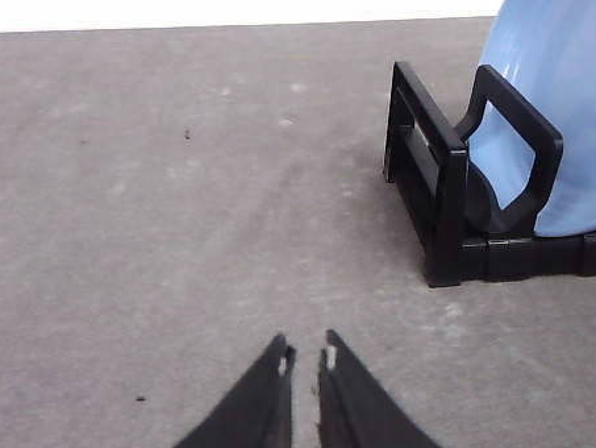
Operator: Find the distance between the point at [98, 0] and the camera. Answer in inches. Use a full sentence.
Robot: The point at [98, 0] sits 26.7 inches from the camera.
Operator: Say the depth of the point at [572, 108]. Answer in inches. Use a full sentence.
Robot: The distance from the camera to the point at [572, 108] is 13.4 inches.
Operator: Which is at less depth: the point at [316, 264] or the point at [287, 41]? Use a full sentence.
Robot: Of the two, the point at [316, 264] and the point at [287, 41], the one nearest the camera is the point at [316, 264].
